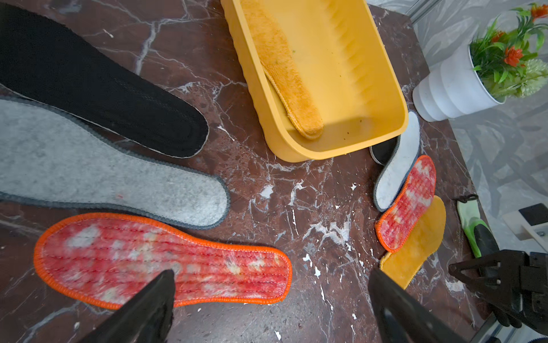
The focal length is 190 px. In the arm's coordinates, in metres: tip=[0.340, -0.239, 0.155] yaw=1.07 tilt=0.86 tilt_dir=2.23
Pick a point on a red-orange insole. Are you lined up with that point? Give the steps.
Red-orange insole: at (148, 261)
Going straight down, the gripper lands at: (222, 254)
Error right in the picture ≈ -0.070 m
Error up in the picture ≈ -0.003 m
Picture right, in the arm's axes = (cos(yaw), sin(yaw)) = (cos(1.07), sin(1.07)) = (0.480, 0.877)
Picture up, in the arm's axes = (-sin(yaw), cos(yaw)) = (-0.877, 0.480)
Move = error right × picture right + error up × picture up = -0.070 × (0.480, 0.877) + (-0.003) × (-0.877, 0.480) = (-0.031, -0.063) m
Target = tip + move = (0.340, -0.239) + (-0.031, -0.063) = (0.309, -0.302) m
Length of the move = √((-0.031)² + (-0.063)²) = 0.070 m
Lined up (within 0.02 m)? 0.070 ≥ 0.02, so no
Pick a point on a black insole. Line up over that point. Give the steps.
Black insole: at (104, 89)
Going straight down, the gripper lands at: (222, 254)
Error right in the picture ≈ -0.135 m
Error up in the picture ≈ 0.157 m
Picture right, in the arm's axes = (cos(yaw), sin(yaw)) = (cos(1.07), sin(1.07)) = (0.480, 0.877)
Picture up, in the arm's axes = (-sin(yaw), cos(yaw)) = (-0.877, 0.480)
Move = error right × picture right + error up × picture up = -0.135 × (0.480, 0.877) + 0.157 × (-0.877, 0.480) = (-0.202, -0.043) m
Target = tip + move = (0.340, -0.239) + (-0.202, -0.043) = (0.138, -0.282) m
Length of the move = √((-0.202)² + (-0.043)²) = 0.207 m
Already lined up (within 0.02 m)? 0.207 ≥ 0.02, so no
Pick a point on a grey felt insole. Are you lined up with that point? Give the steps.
Grey felt insole: at (104, 166)
Going straight down, the gripper lands at: (222, 254)
Error right in the picture ≈ -0.120 m
Error up in the picture ≈ 0.080 m
Picture right, in the arm's axes = (cos(yaw), sin(yaw)) = (cos(1.07), sin(1.07)) = (0.480, 0.877)
Picture up, in the arm's axes = (-sin(yaw), cos(yaw)) = (-0.877, 0.480)
Move = error right × picture right + error up × picture up = -0.120 × (0.480, 0.877) + 0.080 × (-0.877, 0.480) = (-0.128, -0.067) m
Target = tip + move = (0.340, -0.239) + (-0.128, -0.067) = (0.212, -0.306) m
Length of the move = √((-0.128)² + (-0.067)²) = 0.144 m
Lined up (within 0.02 m)? 0.144 ≥ 0.02, so no
